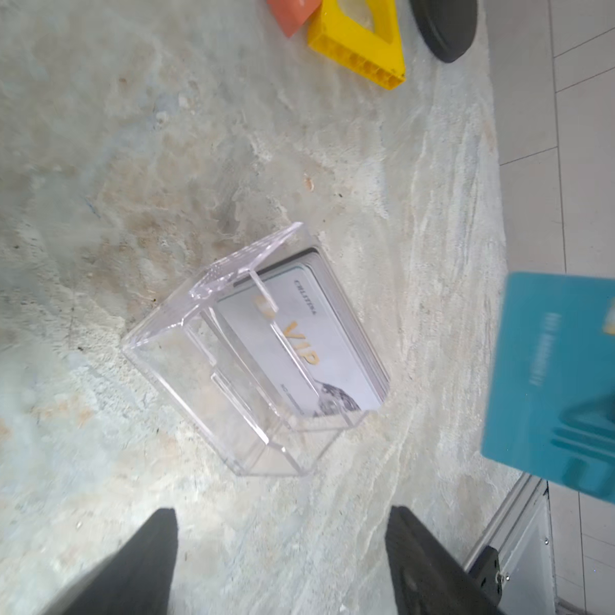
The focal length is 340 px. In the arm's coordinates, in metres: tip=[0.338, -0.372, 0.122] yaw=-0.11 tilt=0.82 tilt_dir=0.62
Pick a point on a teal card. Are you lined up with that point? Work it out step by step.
Teal card: pixel (607, 372)
Going straight down, the gripper lands at: (157, 434)
Offset right in the picture ≈ 0.115 m
Offset up in the picture ≈ 0.035 m
Picture right, in the arm's axes = (cos(yaw), sin(yaw)) = (cos(-0.11), sin(-0.11)) = (0.994, -0.110)
Picture up, in the arm's axes = (-sin(yaw), cos(yaw)) = (0.110, 0.994)
Move = offset right * picture right + offset up * picture up = 0.115 * (0.994, -0.110) + 0.035 * (0.110, 0.994) = (0.118, 0.022) m
Target = tip + move = (0.338, -0.372) + (0.118, 0.022) = (0.456, -0.350) m
Distance to move = sqrt(0.118^2 + 0.022^2) = 0.120 m
Lined up (within 0.02 m)? 0.120 >= 0.02, so no
